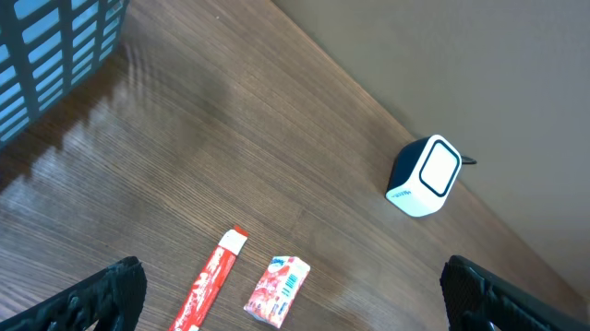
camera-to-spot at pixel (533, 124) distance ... 49 centimetres
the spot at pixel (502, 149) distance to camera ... 56 centimetres
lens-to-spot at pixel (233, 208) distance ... 37 centimetres
